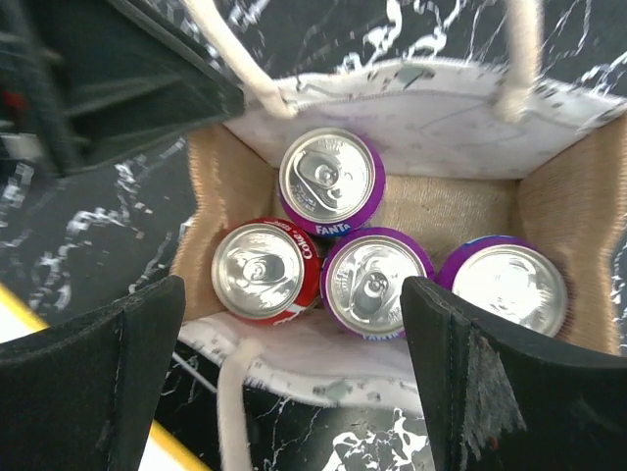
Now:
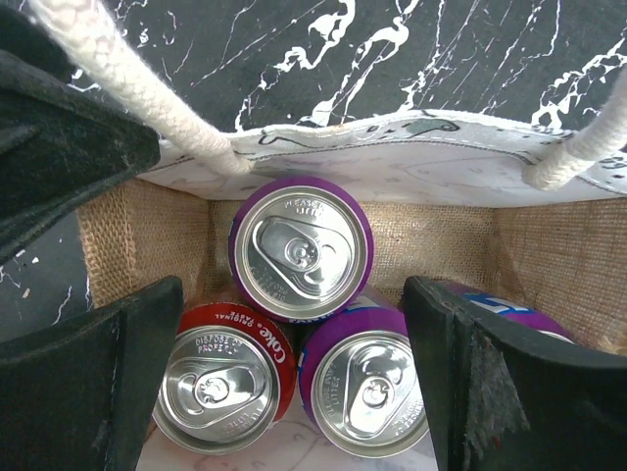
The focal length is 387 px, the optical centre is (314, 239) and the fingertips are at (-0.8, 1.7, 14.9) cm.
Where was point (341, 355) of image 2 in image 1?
[351, 253]
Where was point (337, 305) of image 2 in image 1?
[350, 216]
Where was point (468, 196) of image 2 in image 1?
[479, 160]
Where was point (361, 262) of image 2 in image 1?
[370, 186]
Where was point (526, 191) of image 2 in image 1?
[517, 142]
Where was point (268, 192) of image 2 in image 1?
[308, 134]
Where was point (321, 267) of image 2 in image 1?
[340, 188]
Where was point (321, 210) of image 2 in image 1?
[344, 147]
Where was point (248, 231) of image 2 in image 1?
[291, 160]
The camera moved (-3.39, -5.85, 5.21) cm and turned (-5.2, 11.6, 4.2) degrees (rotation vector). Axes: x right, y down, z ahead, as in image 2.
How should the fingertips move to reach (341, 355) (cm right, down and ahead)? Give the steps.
Same point in image 1: (351, 253)
Lens distortion: small
Corrected for the turn = (351, 253) rotated by (5.2, -11.6, -4.2) degrees = (272, 218)
Shift in y = 218 - 355 = -137 px
Pixels from centre = 218 - 239 = -21 px
Depth = (focal length * move down - pixels from centre * move ahead) / shift = (387 * (-5.85) - (-21) * 5.21) / (-137) = (-2263.95 - (-109.41)) / (-137) = -2154.54 / (-137) = 15.7 cm
Right of the camera = (x - centre x) * depth / focal length = (341 - 314) * 15.7 / 387 = 1.1 cm
Down from the camera = (y - centre y) * depth / focal length = (355 - 239) * 15.7 / 387 = 4.7 cm
Offset = (right, down, depth) - fingertips = (1.1, 4.7, 15.7) - (-0.8, 1.7, 14.9) = (1.9, 3.0, 0.8) cm
Between the fingers? no
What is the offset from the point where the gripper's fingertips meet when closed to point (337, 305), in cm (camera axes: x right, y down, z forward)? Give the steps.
Same point in image 1: (350, 216)
Lens distortion: small
Corrected for the turn = (350, 216) rotated by (5.2, -11.6, -4.2) degrees = (268, 181)
Shift in y = 181 - 305 = -124 px
Pixels from centre = 181 - 239 = -58 px
Depth = (focal length * move down - pixels from centre * move ahead) / shift = (387 * (-5.85) - (-58) * 5.21) / (-124) = (-2263.95 - (-302.18)) / (-124) = -1961.77 / (-124) = 15.8 cm
Right of the camera = (x - centre x) * depth / focal length = (337 - 314) * 15.8 / 387 = 0.9 cm
Down from the camera = (y - centre y) * depth / focal length = (305 - 239) * 15.8 / 387 = 2.7 cm
Offset = (right, down, depth) - fingertips = (0.9, 2.7, 15.8) - (-0.8, 1.7, 14.9) = (1.7, 1.0, 0.9) cm
Between the fingers? maybe
